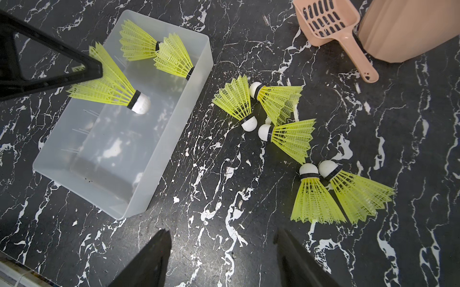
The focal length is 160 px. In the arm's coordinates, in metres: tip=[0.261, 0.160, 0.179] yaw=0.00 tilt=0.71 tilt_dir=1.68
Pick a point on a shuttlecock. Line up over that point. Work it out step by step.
Shuttlecock: pixel (363, 195)
Going straight down, the gripper lands at: (233, 205)
Error right in the picture: about 0.167 m
Error up in the picture: about 0.018 m
Picture right, in the arm's axes = (cos(yaw), sin(yaw)) = (cos(0.00), sin(0.00)) = (1.000, 0.000)
Picture up, in the arm's axes = (-sin(yaw), cos(yaw)) = (0.000, 1.000)
Move = error right * picture right + error up * picture up = 0.167 * (1.000, 0.000) + 0.018 * (0.000, 1.000) = (0.167, 0.018) m
New position = tip + move = (0.261, 0.160) + (0.167, 0.018) = (0.428, 0.178) m
Distance to move = sqrt(0.167^2 + 0.018^2) = 0.168 m
Lined up to begin with (within 0.02 m)? 0.168 >= 0.02, so no
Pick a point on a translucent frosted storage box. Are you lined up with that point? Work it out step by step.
Translucent frosted storage box: pixel (107, 150)
Going straight down, the gripper lands at: (233, 205)
Error right in the picture: about -0.232 m
Error up in the picture: about 0.088 m
Picture right, in the arm's axes = (cos(yaw), sin(yaw)) = (cos(0.00), sin(0.00)) = (1.000, 0.000)
Picture up, in the arm's axes = (-sin(yaw), cos(yaw)) = (0.000, 1.000)
Move = error right * picture right + error up * picture up = -0.232 * (1.000, 0.000) + 0.088 * (0.000, 1.000) = (-0.232, 0.088) m
New position = tip + move = (0.261, 0.160) + (-0.232, 0.088) = (0.029, 0.248) m
Distance to move = sqrt((-0.232)^2 + 0.088^2) = 0.248 m
Lined up (within 0.02 m)? 0.248 >= 0.02, so no
